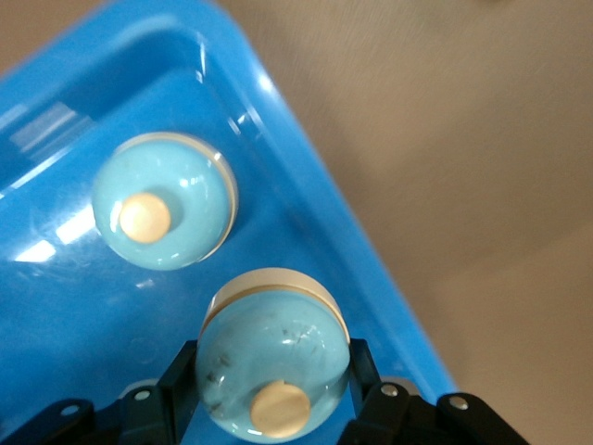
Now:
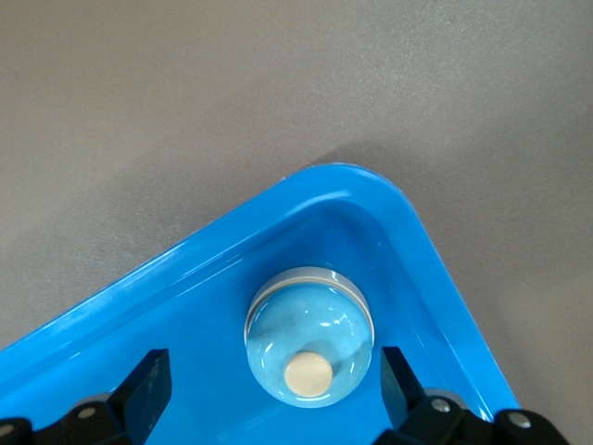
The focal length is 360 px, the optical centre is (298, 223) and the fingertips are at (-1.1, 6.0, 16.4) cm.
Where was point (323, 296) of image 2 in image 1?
[182, 154]
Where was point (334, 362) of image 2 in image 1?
[175, 215]
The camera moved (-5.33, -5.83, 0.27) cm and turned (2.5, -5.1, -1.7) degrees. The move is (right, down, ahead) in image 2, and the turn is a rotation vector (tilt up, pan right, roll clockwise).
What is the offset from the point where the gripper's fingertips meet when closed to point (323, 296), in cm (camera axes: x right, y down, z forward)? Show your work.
Same point in image 1: (182, 154)
Lens distortion: small
Corrected for the turn = (182, 154) rotated by (-2.5, 5.1, 1.7) degrees = (219, 169)
Disparity in y = 169 − 296 = -127 px
Pixels from centre = 169 − 223 = -54 px
Depth = (focal length × move down − pixels from centre × move ahead) / disparity = (360 × (-5.83) − (-54) × 0.27) / (-127) = (-2098.8 − (-14.58)) / (-127) = -2084.22 / (-127) = 16.4 cm
Right of the camera = (x − centre x) × depth / focal length = (323 − 298) × 16.4 / 360 = 1.1 cm
Down from the camera = (y − centre y) × depth / focal length = (296 − 223) × 16.4 / 360 = 3.3 cm
From the fingertips = (right, down, depth) − fingertips = (1.1, 3.3, 16.4) − (-1.1, 6.0, 16.4) = (2.2, -2.7, 0.0) cm
Is that point where the fingertips would close? no
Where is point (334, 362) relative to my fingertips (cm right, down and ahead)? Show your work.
Same point in image 1: (175, 215)
Lens distortion: small
Corrected for the turn = (175, 215) rotated by (-2.5, 5.1, 1.7) degrees = (210, 228)
Disparity in y = 228 − 362 = -134 px
Pixels from centre = 228 − 223 = 5 px
Depth = (focal length × move down − pixels from centre × move ahead) / disparity = (360 × (-5.83) − 5 × 0.27) / (-134) = (-2098.8 − 1.35) / (-134) = -2100.15 / (-134) = 15.7 cm
Right of the camera = (x − centre x) × depth / focal length = (334 − 298) × 15.7 / 360 = 1.6 cm
Down from the camera = (y − centre y) × depth / focal length = (362 − 223) × 15.7 / 360 = 6.1 cm
From the fingertips = (right, down, depth) − fingertips = (1.6, 6.1, 15.7) − (-1.1, 6.0, 16.4) = (2.7, 0.1, -0.7) cm
Is that point where the fingertips would close? maybe
